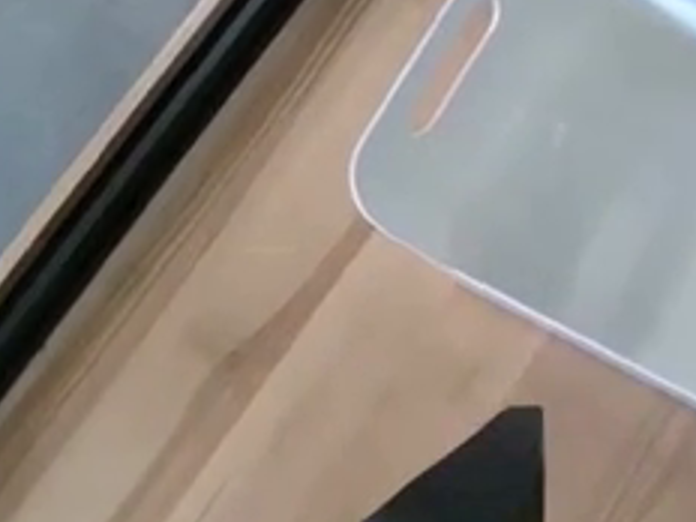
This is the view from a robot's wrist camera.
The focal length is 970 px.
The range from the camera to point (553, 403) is 14 in.
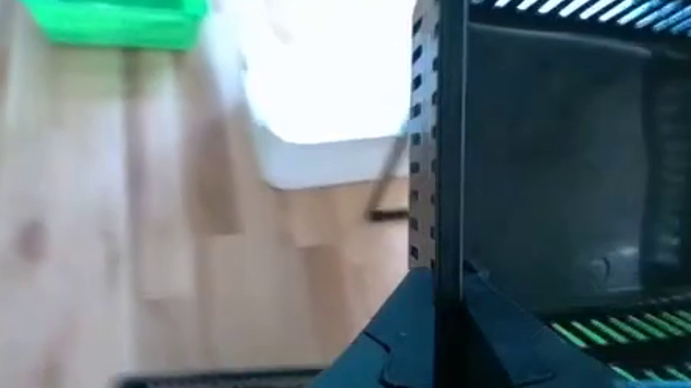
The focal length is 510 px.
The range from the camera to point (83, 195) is 17 in.
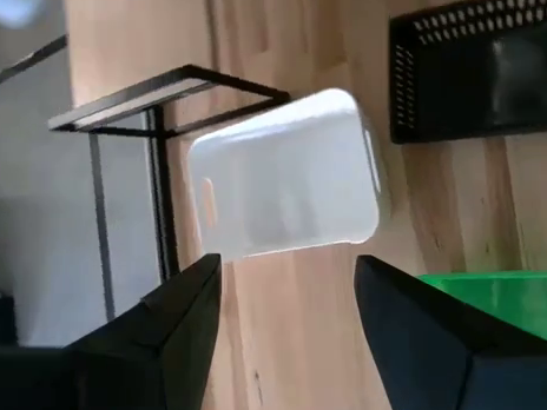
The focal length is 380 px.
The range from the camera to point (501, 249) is 14 in.
